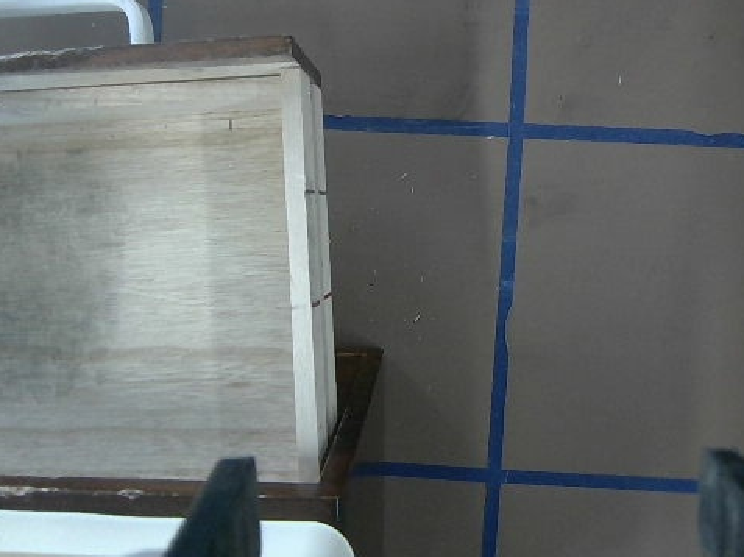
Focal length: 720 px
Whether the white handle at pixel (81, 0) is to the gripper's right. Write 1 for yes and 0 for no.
0
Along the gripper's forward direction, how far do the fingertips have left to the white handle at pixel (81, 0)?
0.194 m
